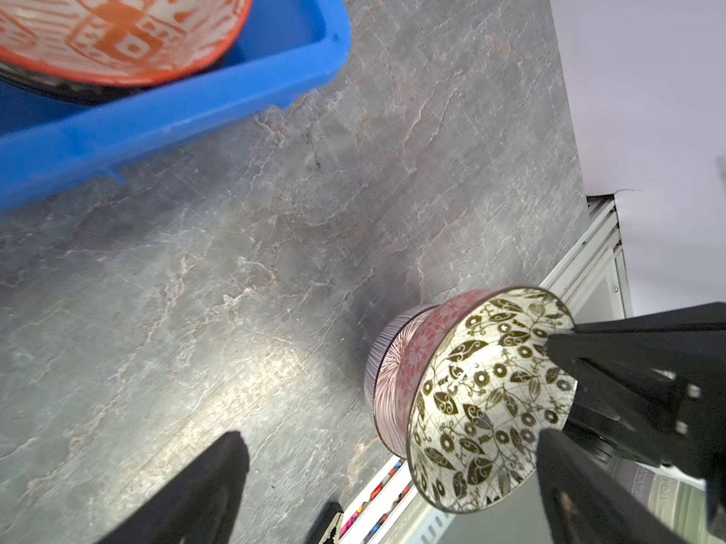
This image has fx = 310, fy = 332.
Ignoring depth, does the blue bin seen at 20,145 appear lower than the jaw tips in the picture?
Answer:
No.
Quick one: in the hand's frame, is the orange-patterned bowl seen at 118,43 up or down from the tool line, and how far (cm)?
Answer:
10.9 cm up.
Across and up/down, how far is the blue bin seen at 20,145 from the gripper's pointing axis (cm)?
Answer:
9.9 cm to the left, 7.8 cm up.
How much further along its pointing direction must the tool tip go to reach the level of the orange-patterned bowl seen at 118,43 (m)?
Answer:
~0.093 m.
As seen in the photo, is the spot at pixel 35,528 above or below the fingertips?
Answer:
Below.
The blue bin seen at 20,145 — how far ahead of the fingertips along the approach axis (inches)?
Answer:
~1.2 in.
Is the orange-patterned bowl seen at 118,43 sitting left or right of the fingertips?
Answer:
Left.
